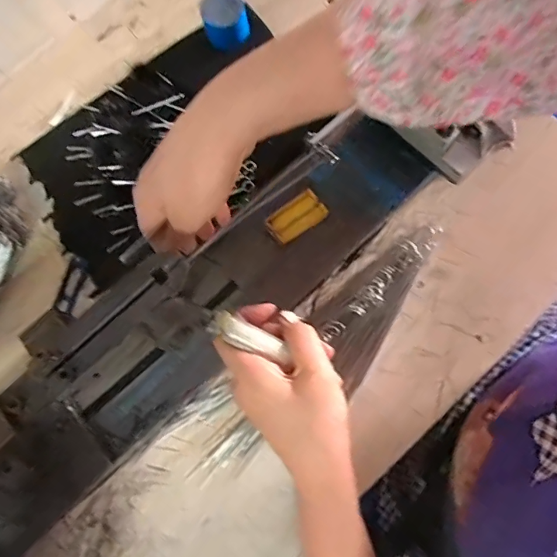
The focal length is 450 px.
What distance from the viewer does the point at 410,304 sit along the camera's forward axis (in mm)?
430

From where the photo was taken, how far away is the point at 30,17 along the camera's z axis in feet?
1.625

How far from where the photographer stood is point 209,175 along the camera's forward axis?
27.0 cm

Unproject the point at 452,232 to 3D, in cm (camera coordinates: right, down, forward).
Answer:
(17.3, -4.5, 44.4)

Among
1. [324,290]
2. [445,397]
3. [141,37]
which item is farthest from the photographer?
[141,37]

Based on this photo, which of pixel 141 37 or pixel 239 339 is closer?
pixel 239 339

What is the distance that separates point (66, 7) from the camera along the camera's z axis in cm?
51.0

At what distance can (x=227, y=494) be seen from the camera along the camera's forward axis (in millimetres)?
408

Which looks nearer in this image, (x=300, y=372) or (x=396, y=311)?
(x=300, y=372)

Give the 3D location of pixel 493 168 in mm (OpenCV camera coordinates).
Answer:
(224, -115, 464)

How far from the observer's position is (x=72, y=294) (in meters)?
0.445

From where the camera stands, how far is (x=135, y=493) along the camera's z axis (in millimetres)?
412

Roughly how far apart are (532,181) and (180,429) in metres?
0.429

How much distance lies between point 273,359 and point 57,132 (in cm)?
37.0

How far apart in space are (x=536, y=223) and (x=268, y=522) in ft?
1.253

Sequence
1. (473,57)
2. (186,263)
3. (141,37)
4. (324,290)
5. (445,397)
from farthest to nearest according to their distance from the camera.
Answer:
(141,37), (324,290), (445,397), (186,263), (473,57)

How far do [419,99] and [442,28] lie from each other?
0.033 m

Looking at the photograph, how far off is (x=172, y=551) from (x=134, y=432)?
0.367ft

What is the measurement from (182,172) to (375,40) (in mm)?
130

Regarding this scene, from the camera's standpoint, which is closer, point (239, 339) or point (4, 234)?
point (239, 339)

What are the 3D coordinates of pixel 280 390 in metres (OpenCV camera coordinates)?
(0.001, 0.072, 0.290)

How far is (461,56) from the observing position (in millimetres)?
213

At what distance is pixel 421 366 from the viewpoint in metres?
0.419
